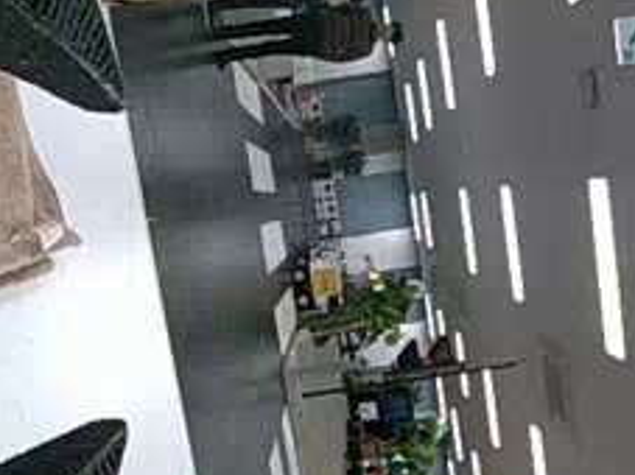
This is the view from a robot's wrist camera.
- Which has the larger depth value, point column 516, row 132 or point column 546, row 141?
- point column 516, row 132
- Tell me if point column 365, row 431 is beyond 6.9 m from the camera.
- yes
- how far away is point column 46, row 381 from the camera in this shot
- 0.38 m
